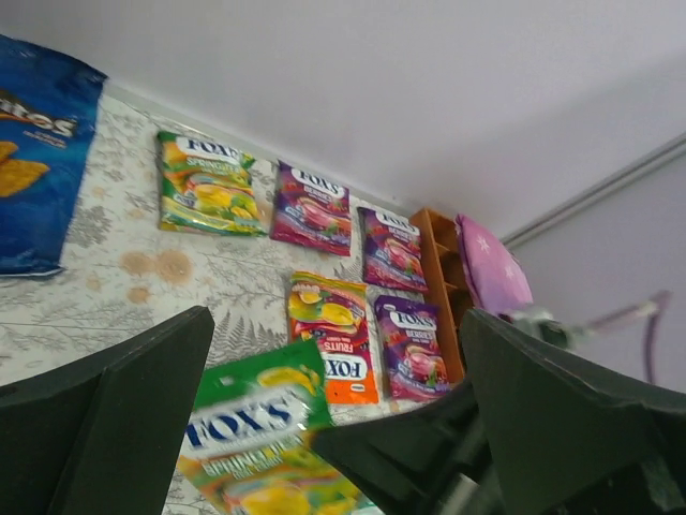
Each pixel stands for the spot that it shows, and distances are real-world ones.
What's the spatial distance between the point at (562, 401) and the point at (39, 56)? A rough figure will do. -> Approx. 65 cm.
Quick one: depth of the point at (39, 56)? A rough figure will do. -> Approx. 50 cm.
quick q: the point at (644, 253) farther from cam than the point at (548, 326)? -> Yep.
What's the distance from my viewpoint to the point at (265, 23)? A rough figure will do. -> Approx. 52 cm.
